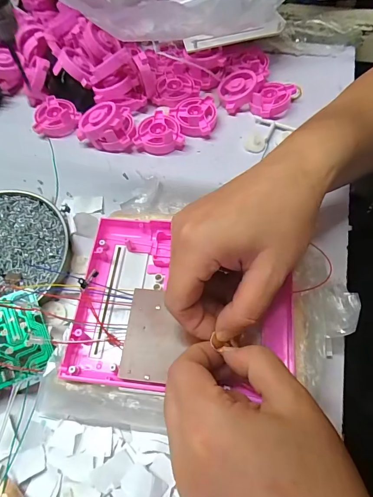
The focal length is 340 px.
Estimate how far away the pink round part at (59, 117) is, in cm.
40.3
